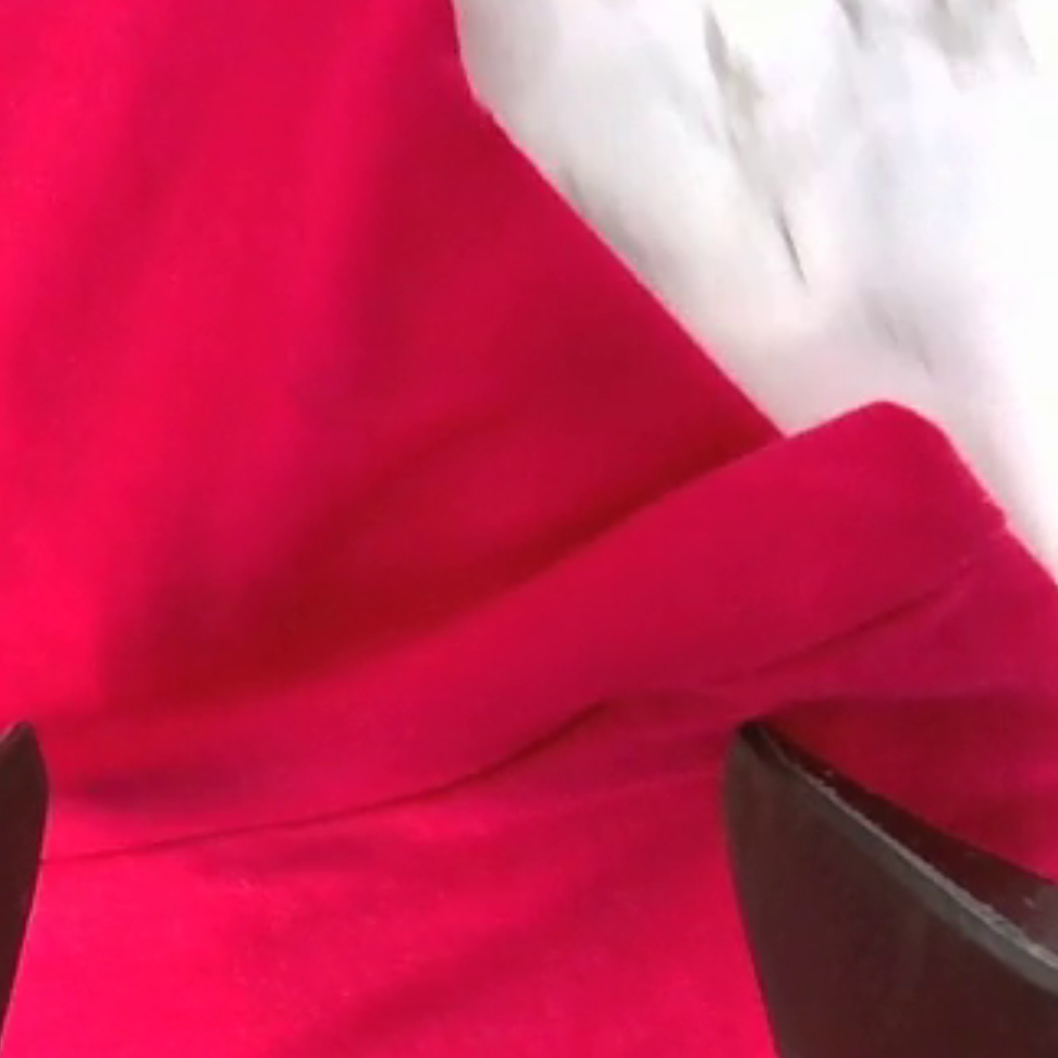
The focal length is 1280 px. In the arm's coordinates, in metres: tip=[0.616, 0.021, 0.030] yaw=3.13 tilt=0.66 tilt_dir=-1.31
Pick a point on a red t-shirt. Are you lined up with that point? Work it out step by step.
Red t-shirt: pixel (44, 308)
Spot straight below the gripper: (389, 747)
Gap right in the picture ≈ -0.044 m
Gap up in the picture ≈ 0.051 m
Picture right, in the arm's axes = (cos(yaw), sin(yaw)) = (cos(3.13), sin(3.13)) = (-1.000, 0.012)
Picture up, in the arm's axes = (-sin(yaw), cos(yaw)) = (-0.012, -1.000)
Move = gap right × picture right + gap up × picture up = -0.044 × (-1.000, 0.012) + 0.051 × (-0.012, -1.000) = (0.043, -0.052) m
New position = tip + move = (0.616, 0.021) + (0.043, -0.052) = (0.659, -0.031) m
Length of the move = √(0.043² + (-0.052)²) = 0.067 m
Lined up (within 0.02 m)? 0.067 ≥ 0.02, so no
